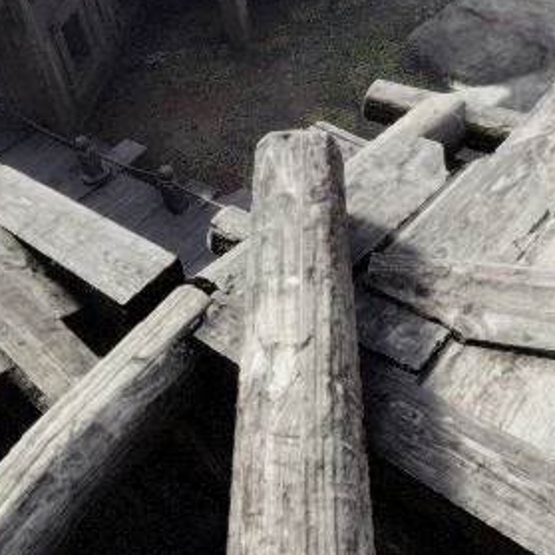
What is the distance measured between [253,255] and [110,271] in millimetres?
884

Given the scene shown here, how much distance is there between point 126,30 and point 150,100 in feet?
7.69

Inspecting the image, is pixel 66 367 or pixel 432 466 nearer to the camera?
pixel 432 466

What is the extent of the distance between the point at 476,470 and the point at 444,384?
0.32 m

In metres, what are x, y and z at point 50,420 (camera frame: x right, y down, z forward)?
(-0.91, 0.56, 2.49)

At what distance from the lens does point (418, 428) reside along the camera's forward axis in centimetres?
248

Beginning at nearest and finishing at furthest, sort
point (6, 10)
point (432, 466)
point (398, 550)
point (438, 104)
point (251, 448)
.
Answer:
point (251, 448) < point (432, 466) < point (398, 550) < point (438, 104) < point (6, 10)

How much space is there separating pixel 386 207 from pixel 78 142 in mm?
5736

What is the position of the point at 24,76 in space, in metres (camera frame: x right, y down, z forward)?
(-3.82, -3.03, 8.84)

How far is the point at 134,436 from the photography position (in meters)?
2.59

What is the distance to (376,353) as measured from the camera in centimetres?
265

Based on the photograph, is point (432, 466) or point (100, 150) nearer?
point (432, 466)

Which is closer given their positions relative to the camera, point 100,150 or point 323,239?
point 323,239

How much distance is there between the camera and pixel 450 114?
425 centimetres

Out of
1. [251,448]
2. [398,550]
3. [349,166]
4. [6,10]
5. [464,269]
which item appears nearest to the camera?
[251,448]

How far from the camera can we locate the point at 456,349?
2711 millimetres

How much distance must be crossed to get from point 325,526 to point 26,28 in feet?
27.7

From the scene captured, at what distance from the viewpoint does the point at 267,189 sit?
2.79 metres

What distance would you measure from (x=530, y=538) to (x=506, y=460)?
241 millimetres

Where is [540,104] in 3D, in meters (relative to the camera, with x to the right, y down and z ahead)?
(1.62, -1.12, 4.28)

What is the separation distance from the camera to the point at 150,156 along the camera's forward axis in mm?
9450

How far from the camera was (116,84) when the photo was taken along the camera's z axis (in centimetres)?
1092

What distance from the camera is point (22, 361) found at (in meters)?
2.81
